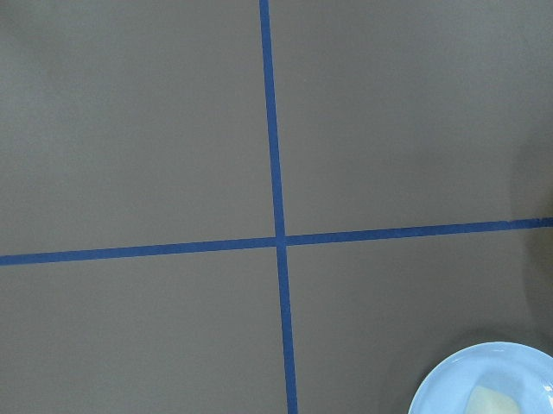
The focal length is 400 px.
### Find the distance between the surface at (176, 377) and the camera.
around 0.395 metres

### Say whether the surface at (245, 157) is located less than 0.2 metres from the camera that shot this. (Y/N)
N

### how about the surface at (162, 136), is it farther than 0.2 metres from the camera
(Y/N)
Y

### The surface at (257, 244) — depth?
around 0.408 metres

